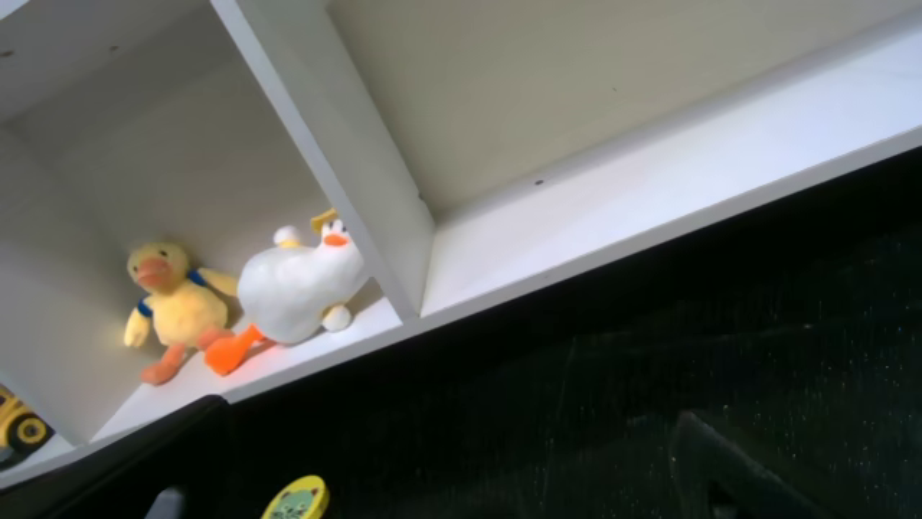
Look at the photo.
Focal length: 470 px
Input: What is the lateral distance, with direction, from the gripper tips to the yellow plush duck near (183, 309) (millimeters)? A rough figure will do.
Output: 265 millimetres to the left, more or less.
Input: Side offset from my fingertips to the white plush duck near (303, 280) (millimeters)? A rough figure will do.
Output: That's 119 millimetres to the left.
Input: Determine if the end effector, advanced 170 millimetres along its pointing direction, would still be short of the yellow plush duck near (183, 309).
Output: Yes.
